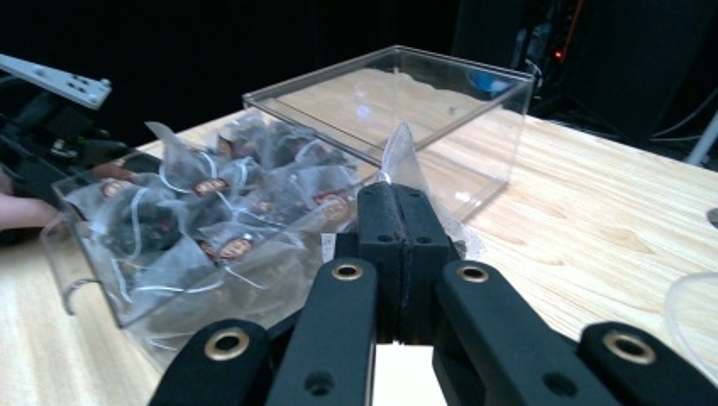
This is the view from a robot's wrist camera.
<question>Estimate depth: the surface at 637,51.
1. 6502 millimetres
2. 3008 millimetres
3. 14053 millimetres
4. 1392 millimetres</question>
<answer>4. 1392 millimetres</answer>
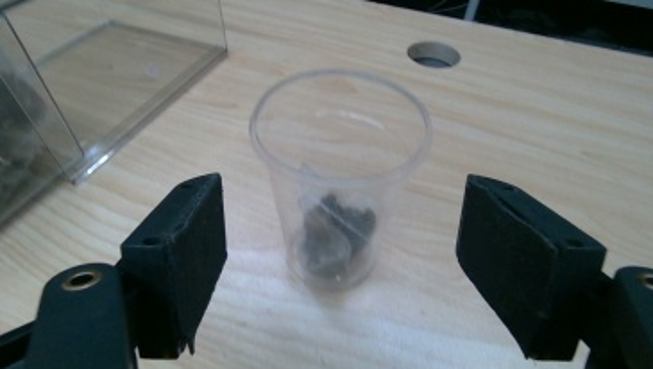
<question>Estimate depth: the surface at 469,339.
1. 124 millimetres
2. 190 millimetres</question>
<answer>2. 190 millimetres</answer>
